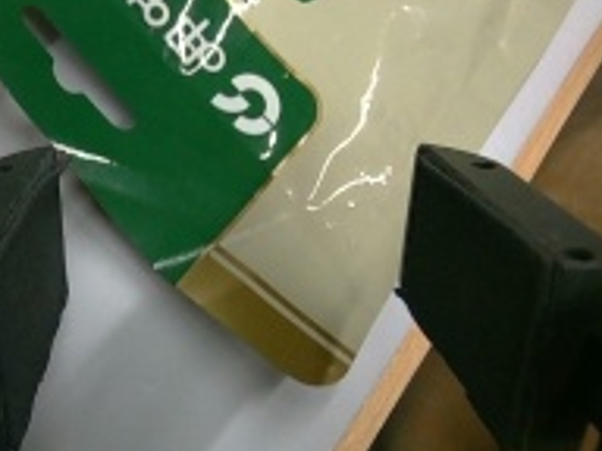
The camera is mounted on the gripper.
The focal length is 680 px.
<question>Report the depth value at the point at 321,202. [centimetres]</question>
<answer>12.8cm.</answer>
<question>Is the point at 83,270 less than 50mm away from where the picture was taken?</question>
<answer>No.</answer>
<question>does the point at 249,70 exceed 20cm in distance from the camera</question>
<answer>No.</answer>
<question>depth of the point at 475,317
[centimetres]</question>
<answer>9.2cm.</answer>
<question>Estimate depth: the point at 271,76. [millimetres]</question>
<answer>127mm.</answer>
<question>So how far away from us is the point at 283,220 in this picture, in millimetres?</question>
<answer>121mm.</answer>
